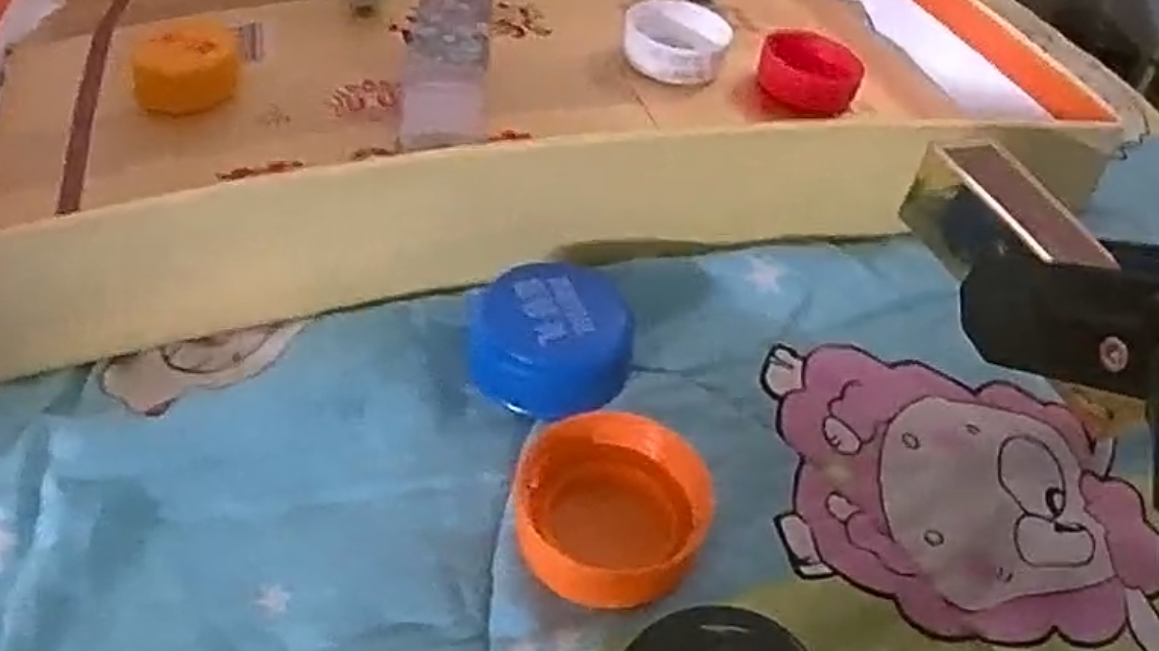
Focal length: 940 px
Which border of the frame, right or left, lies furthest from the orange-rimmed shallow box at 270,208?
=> right
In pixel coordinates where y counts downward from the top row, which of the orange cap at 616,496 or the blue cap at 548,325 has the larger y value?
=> the orange cap
